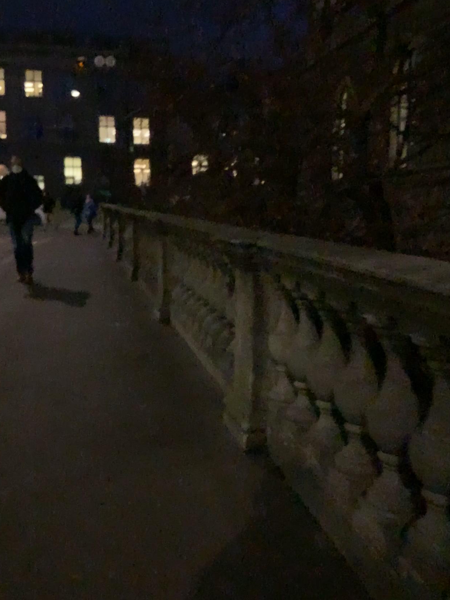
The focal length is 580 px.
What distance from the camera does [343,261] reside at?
179 cm

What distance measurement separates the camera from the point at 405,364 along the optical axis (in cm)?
179

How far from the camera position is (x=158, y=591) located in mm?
1919

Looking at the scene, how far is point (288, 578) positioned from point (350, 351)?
80 cm

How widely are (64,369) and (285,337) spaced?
6.92 ft

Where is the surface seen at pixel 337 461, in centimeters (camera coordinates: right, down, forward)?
(43, 61, 223)

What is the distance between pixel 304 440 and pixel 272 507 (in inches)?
12.0

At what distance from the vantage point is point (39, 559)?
2093mm

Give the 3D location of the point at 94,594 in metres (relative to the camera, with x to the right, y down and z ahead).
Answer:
(-0.42, 0.95, 1.91)

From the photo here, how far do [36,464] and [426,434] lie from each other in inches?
74.3

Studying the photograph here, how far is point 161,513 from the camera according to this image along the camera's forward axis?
7.77 ft

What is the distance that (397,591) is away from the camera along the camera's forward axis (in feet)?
5.65

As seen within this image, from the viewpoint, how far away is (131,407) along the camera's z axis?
3488 mm

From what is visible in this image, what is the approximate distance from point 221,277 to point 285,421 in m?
1.61

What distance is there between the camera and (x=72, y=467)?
276 cm

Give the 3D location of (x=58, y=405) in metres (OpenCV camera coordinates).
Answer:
(-1.01, 0.64, 3.53)

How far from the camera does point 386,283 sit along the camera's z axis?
156 centimetres

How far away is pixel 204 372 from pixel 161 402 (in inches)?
21.8
